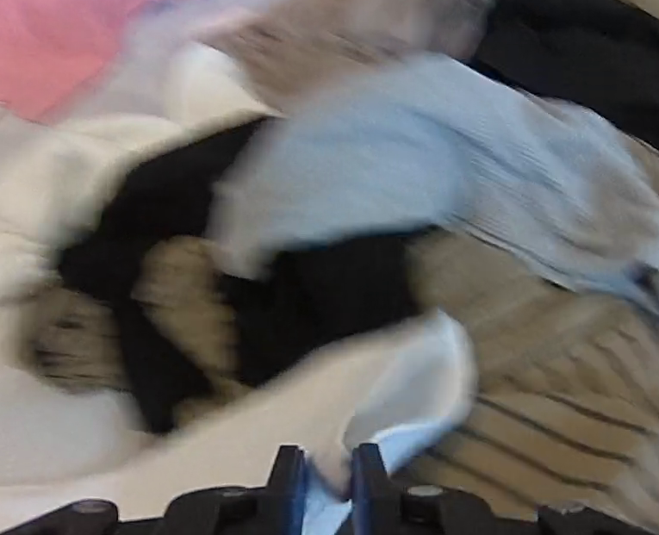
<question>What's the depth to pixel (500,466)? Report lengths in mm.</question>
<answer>188</answer>
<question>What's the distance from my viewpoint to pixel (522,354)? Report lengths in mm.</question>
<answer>221</answer>
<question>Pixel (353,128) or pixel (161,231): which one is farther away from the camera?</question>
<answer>pixel (161,231)</answer>
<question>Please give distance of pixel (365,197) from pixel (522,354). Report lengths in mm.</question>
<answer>90</answer>
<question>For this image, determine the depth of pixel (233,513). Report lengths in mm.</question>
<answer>92</answer>
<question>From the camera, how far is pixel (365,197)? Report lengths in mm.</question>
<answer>264</answer>
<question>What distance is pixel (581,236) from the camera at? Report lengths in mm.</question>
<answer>248</answer>
